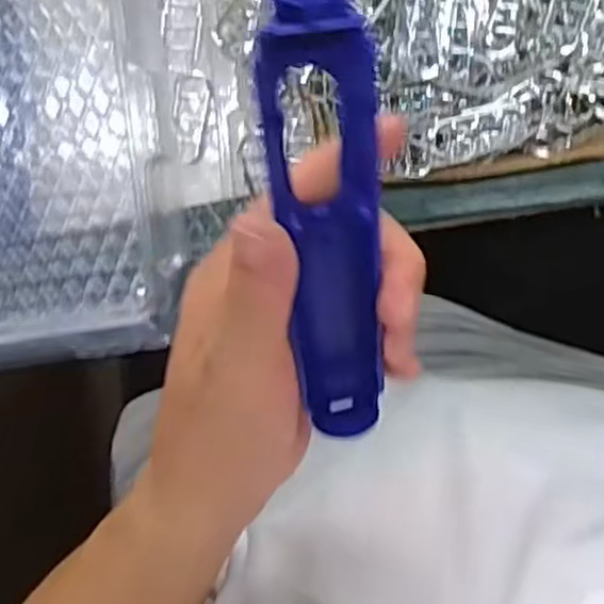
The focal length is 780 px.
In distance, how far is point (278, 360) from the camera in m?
0.275

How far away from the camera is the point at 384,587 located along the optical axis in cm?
37.9

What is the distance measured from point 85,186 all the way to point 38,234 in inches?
1.35

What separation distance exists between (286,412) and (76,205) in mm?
180

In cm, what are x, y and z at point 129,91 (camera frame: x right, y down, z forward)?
(-8.7, -10.8, 39.1)

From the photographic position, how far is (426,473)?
42.1 cm

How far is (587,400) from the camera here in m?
0.448

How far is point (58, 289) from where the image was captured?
41.7 cm

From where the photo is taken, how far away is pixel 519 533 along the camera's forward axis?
1.210 feet

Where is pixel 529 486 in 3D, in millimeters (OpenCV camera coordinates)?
(112, 86, 393)

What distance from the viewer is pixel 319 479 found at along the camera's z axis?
1.453ft

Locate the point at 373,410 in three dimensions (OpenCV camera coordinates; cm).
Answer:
(2.8, 3.8, 30.7)

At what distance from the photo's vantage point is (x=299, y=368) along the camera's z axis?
0.976ft

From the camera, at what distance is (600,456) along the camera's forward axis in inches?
15.94
